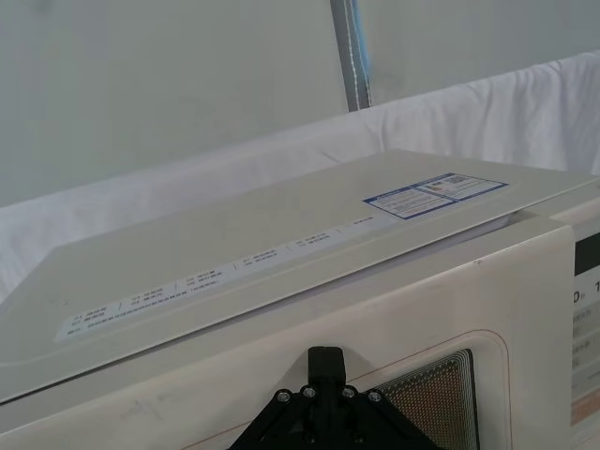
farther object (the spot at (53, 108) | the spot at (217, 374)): the spot at (53, 108)
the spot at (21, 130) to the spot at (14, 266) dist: 12.4 in
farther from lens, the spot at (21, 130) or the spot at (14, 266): the spot at (21, 130)
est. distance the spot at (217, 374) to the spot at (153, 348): 1.4 in
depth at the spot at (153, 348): 7.1 in
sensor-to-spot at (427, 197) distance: 11.5 in
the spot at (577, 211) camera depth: 8.8 in
